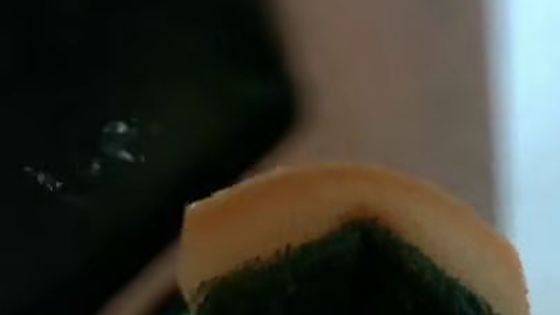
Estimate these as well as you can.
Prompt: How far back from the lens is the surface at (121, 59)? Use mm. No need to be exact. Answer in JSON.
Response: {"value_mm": 272}

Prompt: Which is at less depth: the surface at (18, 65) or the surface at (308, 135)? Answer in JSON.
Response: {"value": "surface at (18, 65)"}

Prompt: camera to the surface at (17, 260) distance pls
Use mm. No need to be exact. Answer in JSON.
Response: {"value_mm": 266}

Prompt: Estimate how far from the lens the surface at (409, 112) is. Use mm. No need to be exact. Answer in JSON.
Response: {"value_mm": 483}

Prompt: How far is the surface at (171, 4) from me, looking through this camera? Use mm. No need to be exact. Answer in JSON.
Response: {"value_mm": 279}

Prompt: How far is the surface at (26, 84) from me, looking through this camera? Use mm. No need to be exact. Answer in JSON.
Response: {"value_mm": 246}

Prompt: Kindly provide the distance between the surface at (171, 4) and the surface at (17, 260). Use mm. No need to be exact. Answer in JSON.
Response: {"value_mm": 168}

